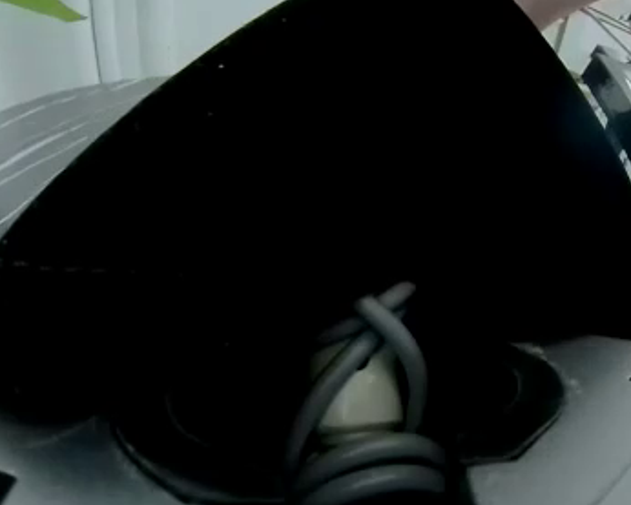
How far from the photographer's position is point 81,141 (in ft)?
0.707

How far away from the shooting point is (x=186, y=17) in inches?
20.91

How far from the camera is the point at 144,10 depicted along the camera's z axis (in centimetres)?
39.3

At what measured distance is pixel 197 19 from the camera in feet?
1.848

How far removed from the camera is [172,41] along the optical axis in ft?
1.559

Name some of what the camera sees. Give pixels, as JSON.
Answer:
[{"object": "pale hair dryer", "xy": [369, 400]}, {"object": "grey cord", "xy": [365, 478]}]

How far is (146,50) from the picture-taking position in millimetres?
461
